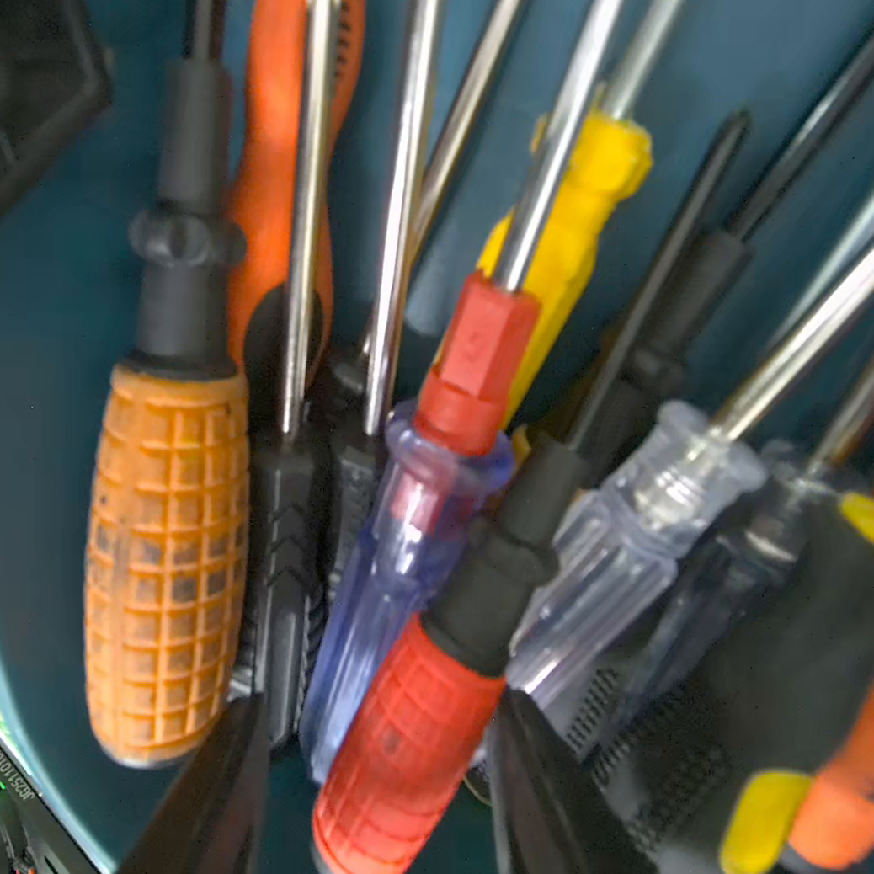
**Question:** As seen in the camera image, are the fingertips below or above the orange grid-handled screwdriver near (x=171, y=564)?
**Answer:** Below.

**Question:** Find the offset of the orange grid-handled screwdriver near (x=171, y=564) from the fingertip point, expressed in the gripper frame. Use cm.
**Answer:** Left: 3.2 centimetres, up: 2.6 centimetres, forward: 0.8 centimetres.

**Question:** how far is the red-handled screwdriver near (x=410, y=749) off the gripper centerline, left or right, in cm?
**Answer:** Right: 0.6 centimetres.

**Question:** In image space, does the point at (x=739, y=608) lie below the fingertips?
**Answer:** No.

